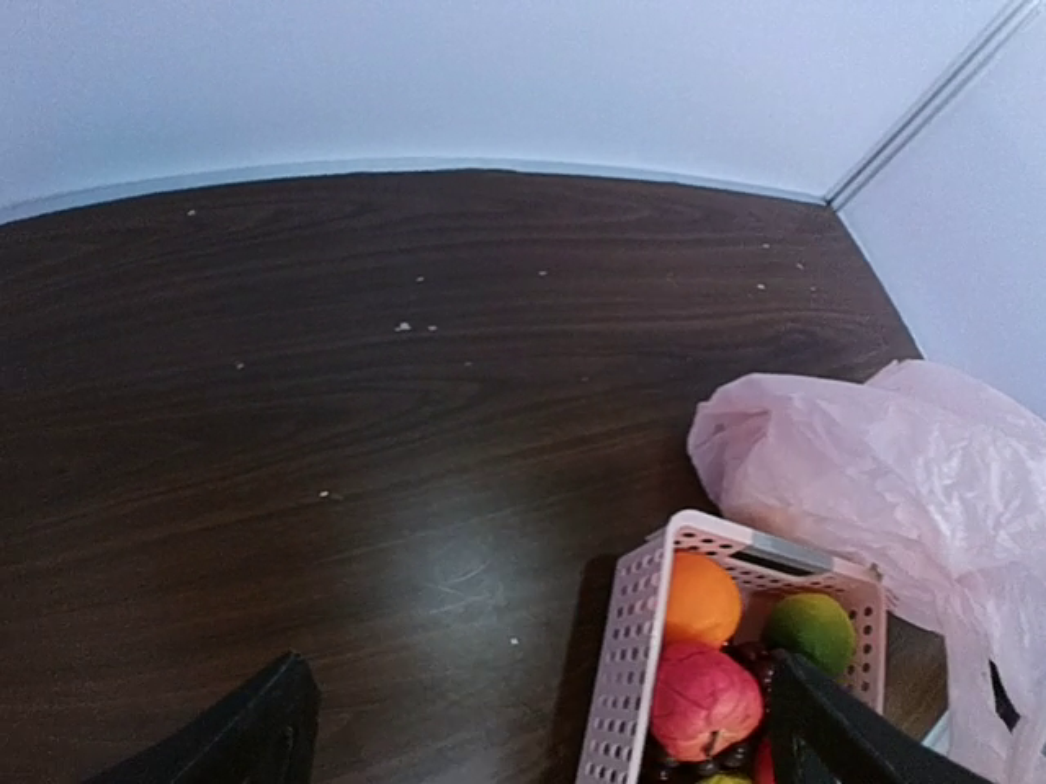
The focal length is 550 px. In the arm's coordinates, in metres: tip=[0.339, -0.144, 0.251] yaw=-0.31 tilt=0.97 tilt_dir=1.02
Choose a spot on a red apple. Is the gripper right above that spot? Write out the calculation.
Red apple: pixel (706, 709)
Spot straight below the gripper: (403, 682)
Gap right in the image ~ 0.136 m
Gap up in the image ~ -0.014 m
Image right, in the arm's axes = (cos(yaw), sin(yaw)) = (cos(-0.31), sin(-0.31)) = (0.952, -0.305)
Image up, in the arm's axes = (-sin(yaw), cos(yaw)) = (0.305, 0.952)
Move = gap right * image right + gap up * image up = 0.136 * (0.952, -0.305) + (-0.014) * (0.305, 0.952) = (0.125, -0.055) m
New position = tip + move = (0.339, -0.144) + (0.125, -0.055) = (0.464, -0.199) m
Length of the move = sqrt(0.125**2 + (-0.055)**2) = 0.137 m
Lined up (within 0.02 m)? 0.137 >= 0.02, so no
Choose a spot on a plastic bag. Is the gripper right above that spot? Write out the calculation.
Plastic bag: pixel (909, 472)
Spot straight below the gripper: (403, 682)
Gap right in the image ~ 0.265 m
Gap up in the image ~ 0.106 m
Image right, in the arm's axes = (cos(yaw), sin(yaw)) = (cos(-0.31), sin(-0.31)) = (0.952, -0.305)
Image up, in the arm's axes = (-sin(yaw), cos(yaw)) = (0.305, 0.952)
Move = gap right * image right + gap up * image up = 0.265 * (0.952, -0.305) + 0.106 * (0.305, 0.952) = (0.285, 0.020) m
New position = tip + move = (0.339, -0.144) + (0.285, 0.020) = (0.624, -0.124) m
Length of the move = sqrt(0.285**2 + 0.020**2) = 0.286 m
Lined up (within 0.02 m)? 0.286 >= 0.02, so no
